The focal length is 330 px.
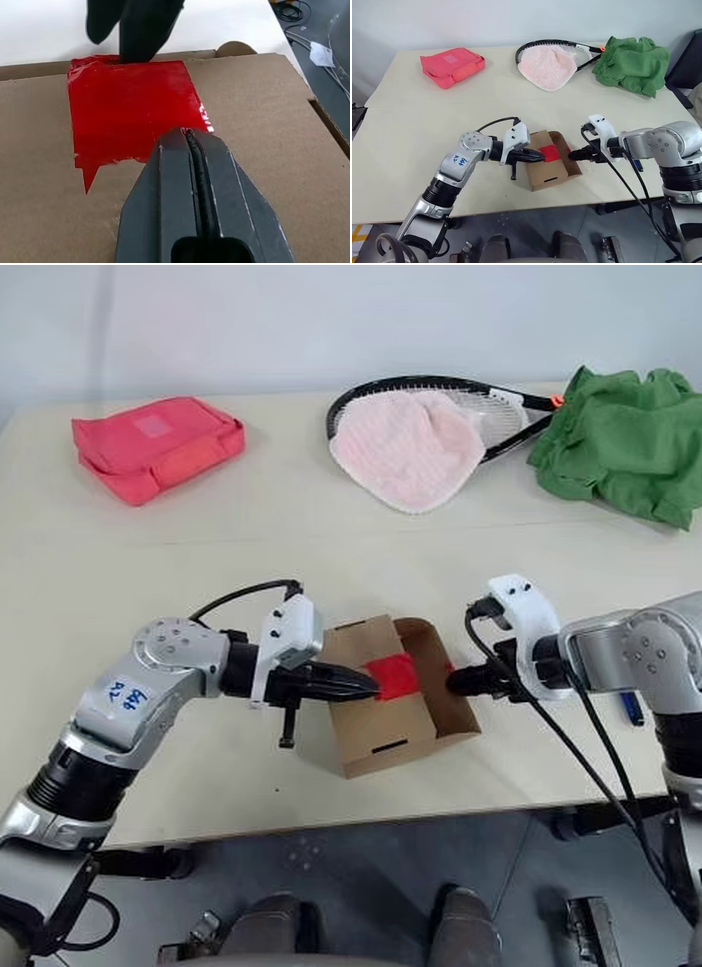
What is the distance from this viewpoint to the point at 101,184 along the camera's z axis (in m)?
0.10

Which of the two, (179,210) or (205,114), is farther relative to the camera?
(205,114)

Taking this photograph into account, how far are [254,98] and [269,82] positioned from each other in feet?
0.05

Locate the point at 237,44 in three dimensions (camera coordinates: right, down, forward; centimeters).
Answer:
(3.1, -4.5, 16.5)

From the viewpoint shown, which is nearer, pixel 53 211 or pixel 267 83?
pixel 53 211

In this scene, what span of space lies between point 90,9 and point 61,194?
0.14 metres

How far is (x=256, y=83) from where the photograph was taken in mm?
142

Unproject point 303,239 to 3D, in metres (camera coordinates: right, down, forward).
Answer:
(0.038, 0.032, 0.099)

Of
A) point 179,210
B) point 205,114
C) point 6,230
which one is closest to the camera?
point 179,210

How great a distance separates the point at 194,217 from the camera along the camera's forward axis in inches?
2.40

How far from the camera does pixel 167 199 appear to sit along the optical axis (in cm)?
6.3

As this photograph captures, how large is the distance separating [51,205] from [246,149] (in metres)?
0.07

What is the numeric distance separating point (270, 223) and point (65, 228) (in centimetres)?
5.7

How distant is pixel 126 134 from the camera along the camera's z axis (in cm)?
11.6

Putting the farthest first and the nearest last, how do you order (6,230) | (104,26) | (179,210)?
(104,26)
(6,230)
(179,210)

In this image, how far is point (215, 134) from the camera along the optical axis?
0.12 meters

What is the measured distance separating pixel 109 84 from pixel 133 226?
82mm

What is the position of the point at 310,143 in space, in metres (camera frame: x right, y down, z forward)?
(0.050, 0.004, 0.122)

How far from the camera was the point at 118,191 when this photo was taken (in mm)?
100

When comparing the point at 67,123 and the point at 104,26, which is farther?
the point at 104,26

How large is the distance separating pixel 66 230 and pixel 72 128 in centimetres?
3.8

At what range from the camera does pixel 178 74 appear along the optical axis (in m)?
0.14

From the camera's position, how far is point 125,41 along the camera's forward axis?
159 mm
